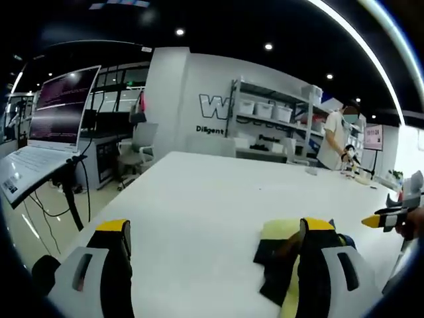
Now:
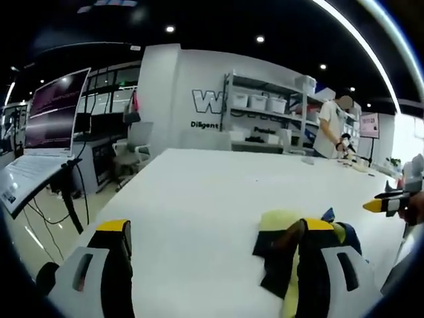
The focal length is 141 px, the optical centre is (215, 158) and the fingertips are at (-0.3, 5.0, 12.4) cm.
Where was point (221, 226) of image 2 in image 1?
[223, 232]
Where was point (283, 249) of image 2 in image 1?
[283, 257]
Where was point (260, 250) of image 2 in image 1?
[261, 257]
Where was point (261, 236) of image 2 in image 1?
[262, 244]
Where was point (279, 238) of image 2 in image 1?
[281, 248]
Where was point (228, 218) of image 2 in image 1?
[231, 224]
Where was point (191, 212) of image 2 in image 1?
[194, 217]
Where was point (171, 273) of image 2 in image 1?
[171, 275]
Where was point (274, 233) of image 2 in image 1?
[276, 242]
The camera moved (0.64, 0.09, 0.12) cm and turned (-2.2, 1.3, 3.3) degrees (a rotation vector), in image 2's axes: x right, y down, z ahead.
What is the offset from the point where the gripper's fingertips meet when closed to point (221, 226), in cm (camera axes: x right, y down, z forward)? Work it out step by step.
In image 1: (223, 232)
Lens distortion: small
Without the rotation = (223, 232) rotated by (2.2, -1.3, -3.3) degrees = (224, 225)
Parallax in x = 224 − 221 = 3 px, too small to triangulate
Estimated depth ≈ 27.5 cm
Right of the camera ≈ 1.3 cm
Down from the camera ≈ 14.3 cm
Offset = (right, down, depth) − fingertips = (1.3, 14.3, 27.5) − (-0.3, 5.0, 12.4) = (1.6, 9.3, 15.1) cm
Is that point where the fingertips would close? no
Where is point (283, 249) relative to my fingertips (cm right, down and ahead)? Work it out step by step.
In image 1: (283, 257)
Lens distortion: too large to triangulate
Estimated depth ≈ 17.9 cm
Right of the camera ≈ 11.3 cm
Down from the camera ≈ 15.1 cm
Offset = (right, down, depth) − fingertips = (11.3, 15.1, 17.9) − (-0.3, 5.0, 12.4) = (11.6, 10.1, 5.5) cm
Is that point where the fingertips would close? no
